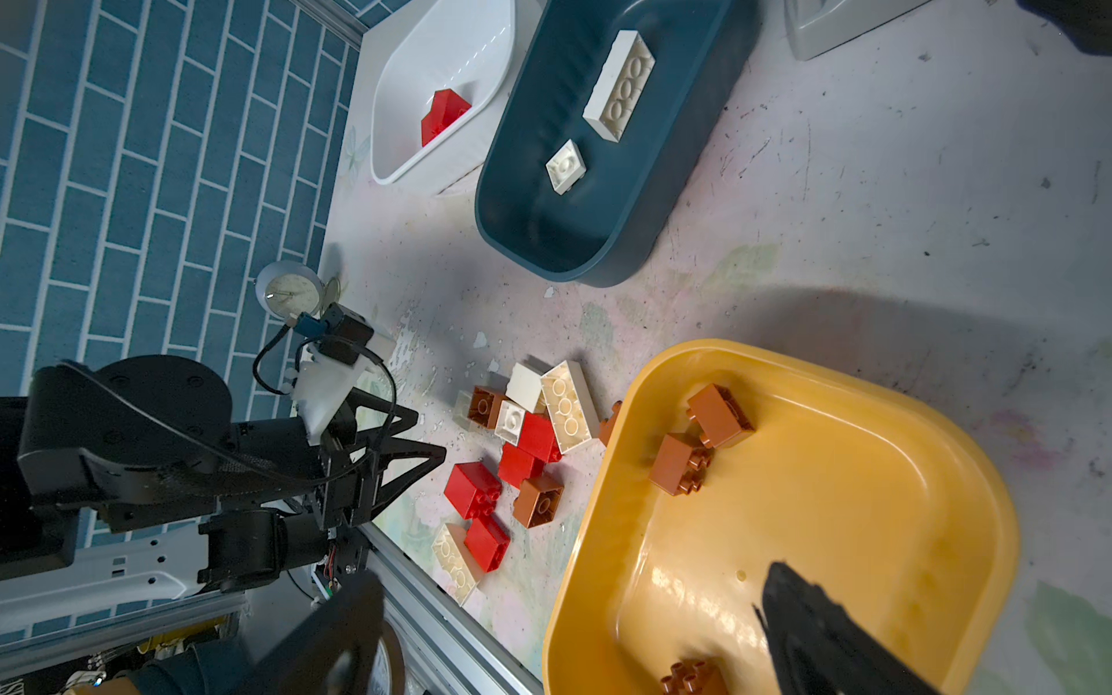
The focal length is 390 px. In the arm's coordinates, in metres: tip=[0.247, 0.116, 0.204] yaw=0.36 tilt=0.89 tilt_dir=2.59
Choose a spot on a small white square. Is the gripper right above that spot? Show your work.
Small white square: pixel (565, 167)
Where the gripper would land: (745, 500)
Error right in the picture ~ -0.123 m
Error up in the picture ~ 0.262 m
Picture right, in the arm's axes = (cos(yaw), sin(yaw)) = (cos(0.36), sin(0.36)) = (0.936, 0.352)
Picture up, in the arm's axes = (-sin(yaw), cos(yaw)) = (-0.352, 0.936)
Move = error right * picture right + error up * picture up = -0.123 * (0.936, 0.352) + 0.262 * (-0.352, 0.936) = (-0.207, 0.202) m
Target = tip + move = (0.247, 0.116) + (-0.207, 0.202) = (0.040, 0.318) m
Length of the move = sqrt((-0.207)**2 + 0.202**2) = 0.289 m
Lined up (within 0.02 m)? 0.289 >= 0.02, so no
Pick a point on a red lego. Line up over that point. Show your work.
Red lego: pixel (472, 490)
Where the gripper would land: (745, 500)
Error right in the picture ~ -0.226 m
Error up in the picture ~ -0.006 m (measured in the arm's xy plane; from this camera angle, the point appears above the landing spot)
Picture right, in the arm's axes = (cos(yaw), sin(yaw)) = (cos(0.36), sin(0.36)) = (0.936, 0.352)
Picture up, in the arm's axes = (-sin(yaw), cos(yaw)) = (-0.352, 0.936)
Move = error right * picture right + error up * picture up = -0.226 * (0.936, 0.352) + (-0.006) * (-0.352, 0.936) = (-0.209, -0.085) m
Target = tip + move = (0.247, 0.116) + (-0.209, -0.085) = (0.038, 0.031) m
Length of the move = sqrt((-0.209)**2 + (-0.085)**2) = 0.226 m
Lined up already (within 0.02 m)? 0.226 >= 0.02, so no
